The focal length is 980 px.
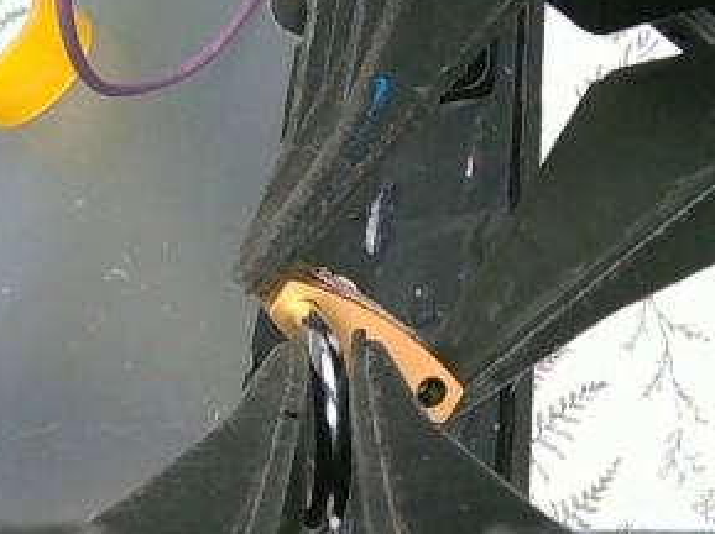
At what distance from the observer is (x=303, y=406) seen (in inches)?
4.71

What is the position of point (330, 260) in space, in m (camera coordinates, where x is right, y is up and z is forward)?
(-0.013, 0.003, 0.448)

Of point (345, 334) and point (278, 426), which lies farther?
point (345, 334)

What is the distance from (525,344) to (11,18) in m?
0.516

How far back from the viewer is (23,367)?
0.508 meters

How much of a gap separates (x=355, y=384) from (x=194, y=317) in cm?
35.3

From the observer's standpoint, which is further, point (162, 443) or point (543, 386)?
point (162, 443)

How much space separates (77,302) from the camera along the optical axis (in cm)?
51.1

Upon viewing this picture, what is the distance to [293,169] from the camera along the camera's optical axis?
0.161 m

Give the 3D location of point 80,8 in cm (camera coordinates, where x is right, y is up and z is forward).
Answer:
(-18.4, 17.2, 63.5)

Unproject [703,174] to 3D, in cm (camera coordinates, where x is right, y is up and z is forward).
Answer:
(5.1, 1.4, 14.3)

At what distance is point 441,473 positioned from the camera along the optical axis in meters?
0.093

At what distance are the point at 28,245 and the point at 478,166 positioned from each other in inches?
10.55

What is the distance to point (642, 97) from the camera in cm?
16.9

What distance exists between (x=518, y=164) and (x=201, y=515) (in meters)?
0.365

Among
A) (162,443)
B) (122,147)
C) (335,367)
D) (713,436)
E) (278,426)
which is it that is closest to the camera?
(278,426)

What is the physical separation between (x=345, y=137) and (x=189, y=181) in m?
0.380

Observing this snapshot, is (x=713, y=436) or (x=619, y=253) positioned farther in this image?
(x=713, y=436)

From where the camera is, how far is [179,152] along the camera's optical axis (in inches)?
20.82

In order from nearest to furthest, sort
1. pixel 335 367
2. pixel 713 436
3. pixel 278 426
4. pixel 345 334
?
pixel 278 426 < pixel 335 367 < pixel 345 334 < pixel 713 436

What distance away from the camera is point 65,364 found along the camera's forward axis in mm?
495

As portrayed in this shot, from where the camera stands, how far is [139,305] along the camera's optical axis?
1.608ft

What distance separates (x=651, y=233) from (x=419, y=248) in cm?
28.4
